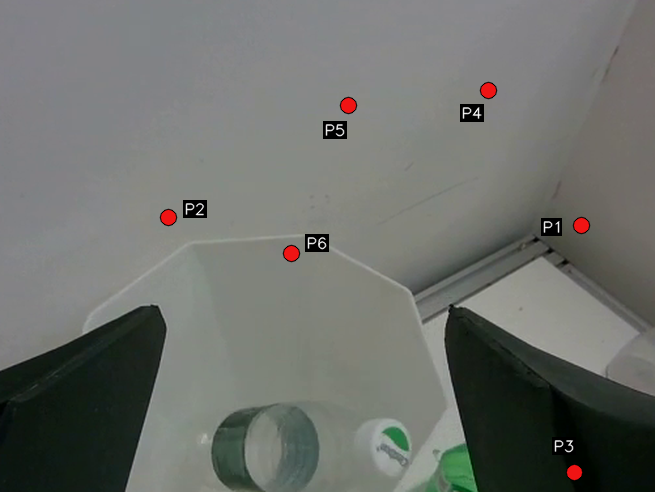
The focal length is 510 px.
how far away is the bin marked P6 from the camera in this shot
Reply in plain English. It's 38.2 centimetres away.
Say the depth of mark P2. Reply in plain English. About 43.1 centimetres.
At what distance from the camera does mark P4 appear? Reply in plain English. 57.5 centimetres, roughly.
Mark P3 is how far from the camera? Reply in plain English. 7.5 centimetres from the camera.
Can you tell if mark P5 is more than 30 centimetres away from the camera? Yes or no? yes
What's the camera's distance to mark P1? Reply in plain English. It's 81.8 centimetres away.
